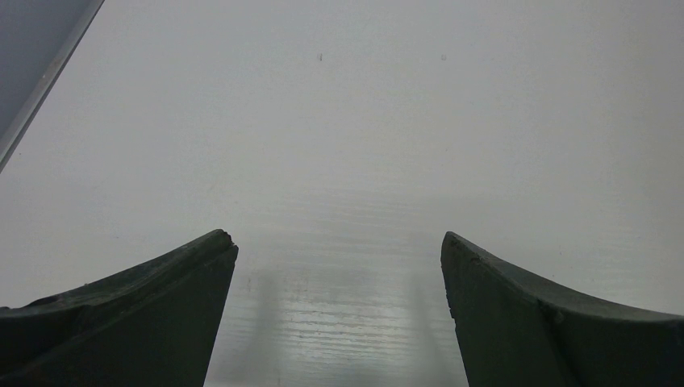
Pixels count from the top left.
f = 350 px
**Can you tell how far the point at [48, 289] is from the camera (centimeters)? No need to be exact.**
19 centimeters

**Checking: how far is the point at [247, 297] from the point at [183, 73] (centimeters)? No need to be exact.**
18 centimeters

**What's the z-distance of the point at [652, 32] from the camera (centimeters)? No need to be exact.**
27 centimeters

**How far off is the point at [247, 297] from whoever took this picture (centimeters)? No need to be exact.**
18 centimeters

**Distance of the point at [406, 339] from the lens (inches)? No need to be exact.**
7 inches

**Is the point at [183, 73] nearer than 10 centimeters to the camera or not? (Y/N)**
N

